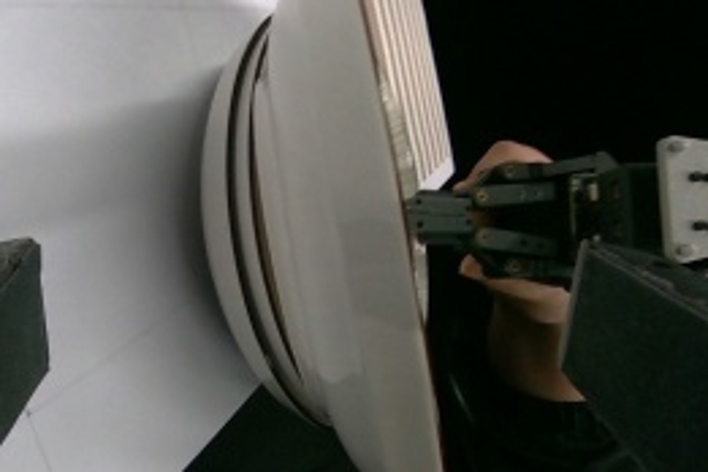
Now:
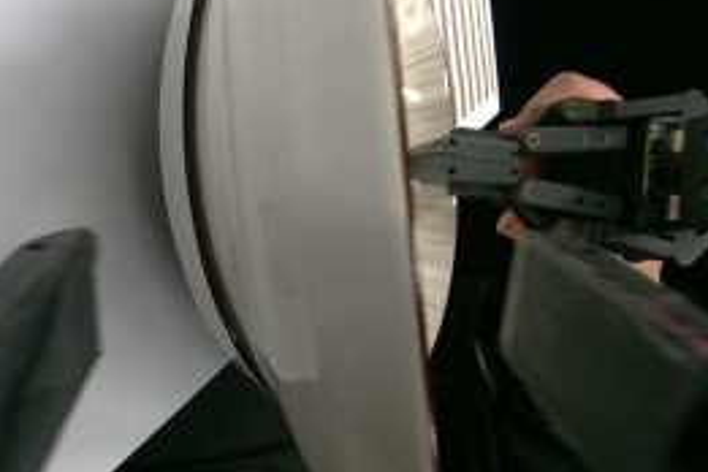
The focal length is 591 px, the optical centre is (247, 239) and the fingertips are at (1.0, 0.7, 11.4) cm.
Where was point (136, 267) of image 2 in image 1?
[181, 314]
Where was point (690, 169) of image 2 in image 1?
[605, 213]
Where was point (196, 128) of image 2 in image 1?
[240, 188]
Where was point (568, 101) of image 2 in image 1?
[506, 164]
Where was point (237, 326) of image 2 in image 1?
[274, 348]
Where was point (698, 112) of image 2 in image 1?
[606, 169]
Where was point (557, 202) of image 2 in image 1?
[505, 245]
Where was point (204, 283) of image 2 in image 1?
[244, 315]
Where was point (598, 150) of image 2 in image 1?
[533, 202]
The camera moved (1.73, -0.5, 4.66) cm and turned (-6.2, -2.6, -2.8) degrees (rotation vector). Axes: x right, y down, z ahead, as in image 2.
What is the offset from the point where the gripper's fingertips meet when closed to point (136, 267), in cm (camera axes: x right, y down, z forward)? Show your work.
In image 1: (181, 314)
Lens distortion: small
Without the rotation = (181, 314) rotated by (6.2, 2.6, 2.8) degrees = (206, 247)
Shift in x = 206 - 136 = 70 px
Pixels from centre = 206 - 247 = -41 px
Depth = (focal length * move right - pixels from centre * move ahead) / shift = (591 * 1.73 - (-41) * 4.66) / 70 = (1022.43 - (-191.06)) / 70 = 1213.49 / 70 = 17.3 cm
Right of the camera = (x - centre x) * depth / focal length = (136 - 247) * 17.3 / 591 = -3.2 cm
Down from the camera = (y - centre y) * depth / focal length = (267 - 239) * 17.3 / 591 = 0.8 cm
From the fingertips = (right, down, depth) - fingertips = (-3.2, 0.8, 17.3) - (1.0, 0.7, 11.4) = (-4.2, 0.1, 5.9) cm
If I closed now, would that point be between the fingertips? no
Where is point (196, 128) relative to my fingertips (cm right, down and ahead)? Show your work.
In image 1: (240, 188)
Lens distortion: small
Without the rotation = (240, 188) rotated by (6.2, 2.6, 2.8) degrees = (271, 123)
Shift in x = 271 - 196 = 75 px
Pixels from centre = 271 - 247 = 24 px
Depth = (focal length * move right - pixels from centre * move ahead) / shift = (591 * 1.73 - 24 * 4.66) / 75 = (1022.43 - 111.84) / 75 = 910.59 / 75 = 12.1 cm
Right of the camera = (x - centre x) * depth / focal length = (196 - 247) * 12.1 / 591 = -1.0 cm
Down from the camera = (y - centre y) * depth / focal length = (128 - 239) * 12.1 / 591 = -2.3 cm
From the fingertips = (right, down, depth) - fingertips = (-1.0, -2.3, 12.1) - (1.0, 0.7, 11.4) = (-2.0, -3.0, 0.7) cm
If I closed now, would that point be between the fingertips? no
